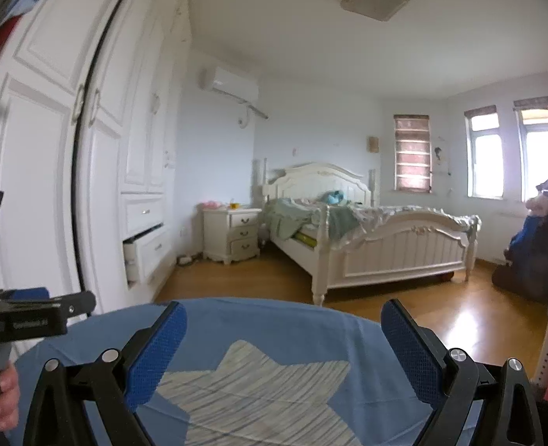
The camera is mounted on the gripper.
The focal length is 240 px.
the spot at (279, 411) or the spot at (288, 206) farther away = The spot at (288, 206).
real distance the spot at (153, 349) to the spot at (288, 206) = 8.8 feet.
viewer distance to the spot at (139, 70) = 3.1 feet.
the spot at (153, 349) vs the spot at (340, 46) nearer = The spot at (153, 349).
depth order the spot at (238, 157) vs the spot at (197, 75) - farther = The spot at (238, 157).
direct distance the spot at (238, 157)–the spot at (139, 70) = 7.4 feet.
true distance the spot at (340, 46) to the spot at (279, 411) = 11.4 feet.
